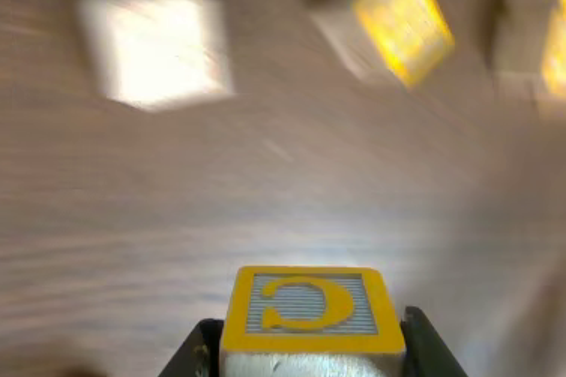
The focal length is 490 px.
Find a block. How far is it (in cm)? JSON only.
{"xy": [314, 343], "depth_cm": 7.6}
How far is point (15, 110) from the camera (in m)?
0.155
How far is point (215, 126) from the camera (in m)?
0.188
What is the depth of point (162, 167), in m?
0.181
